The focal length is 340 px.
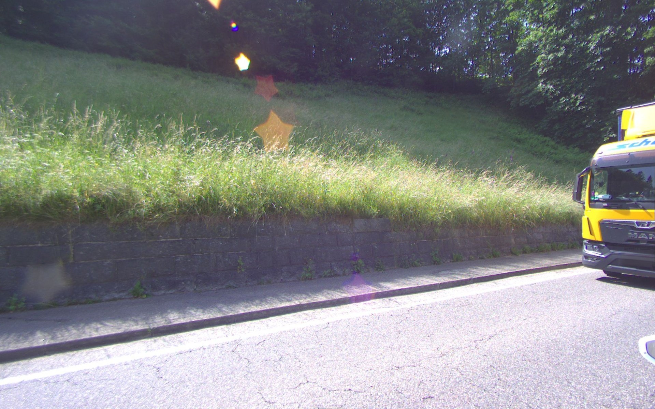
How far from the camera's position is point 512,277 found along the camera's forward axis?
24.0 feet

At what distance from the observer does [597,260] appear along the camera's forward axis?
757 cm

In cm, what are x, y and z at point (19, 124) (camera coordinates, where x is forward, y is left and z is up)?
(801, 741, 190)

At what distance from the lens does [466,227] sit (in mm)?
9625

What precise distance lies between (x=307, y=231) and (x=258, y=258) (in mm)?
1206

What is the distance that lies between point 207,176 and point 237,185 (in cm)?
63

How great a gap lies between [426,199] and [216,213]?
5890 millimetres

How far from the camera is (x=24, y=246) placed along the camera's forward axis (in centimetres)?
475

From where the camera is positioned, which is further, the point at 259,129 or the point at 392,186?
the point at 259,129

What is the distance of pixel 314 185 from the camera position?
770cm

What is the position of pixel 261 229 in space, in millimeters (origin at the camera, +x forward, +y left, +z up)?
(6615, 1352, -423)

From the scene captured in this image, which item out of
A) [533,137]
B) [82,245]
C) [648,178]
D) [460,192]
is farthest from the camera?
[533,137]

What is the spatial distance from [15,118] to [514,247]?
1364 centimetres

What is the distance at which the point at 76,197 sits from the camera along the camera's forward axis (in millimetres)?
5172

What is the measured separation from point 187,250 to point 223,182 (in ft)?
5.36

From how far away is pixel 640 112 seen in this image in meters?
8.15

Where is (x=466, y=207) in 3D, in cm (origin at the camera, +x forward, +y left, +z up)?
(951, -387, -2)

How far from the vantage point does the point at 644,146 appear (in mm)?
7041

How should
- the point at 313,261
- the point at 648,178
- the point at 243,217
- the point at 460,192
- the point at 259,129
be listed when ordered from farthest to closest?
the point at 259,129, the point at 460,192, the point at 648,178, the point at 313,261, the point at 243,217

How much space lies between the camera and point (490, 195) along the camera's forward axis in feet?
35.0

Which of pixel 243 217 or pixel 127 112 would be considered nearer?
pixel 243 217

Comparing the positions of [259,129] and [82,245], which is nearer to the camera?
[82,245]

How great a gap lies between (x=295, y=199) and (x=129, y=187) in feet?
10.1
